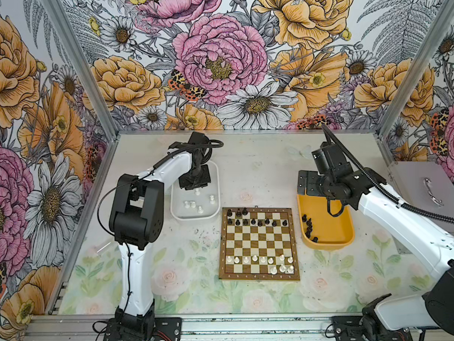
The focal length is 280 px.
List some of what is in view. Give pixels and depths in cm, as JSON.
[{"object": "wooden chess board", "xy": [248, 233], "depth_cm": 92.0}]
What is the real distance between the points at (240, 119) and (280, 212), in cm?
46.6
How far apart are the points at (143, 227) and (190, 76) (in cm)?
68.4
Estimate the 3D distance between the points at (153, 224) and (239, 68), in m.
0.70
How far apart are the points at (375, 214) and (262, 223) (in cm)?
45.4
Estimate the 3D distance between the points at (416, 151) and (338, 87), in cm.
37.8
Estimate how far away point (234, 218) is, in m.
0.96
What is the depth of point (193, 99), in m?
1.16
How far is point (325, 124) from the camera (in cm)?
127.6
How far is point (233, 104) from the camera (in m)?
1.18
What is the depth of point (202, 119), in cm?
124.2
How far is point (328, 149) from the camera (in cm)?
63.6
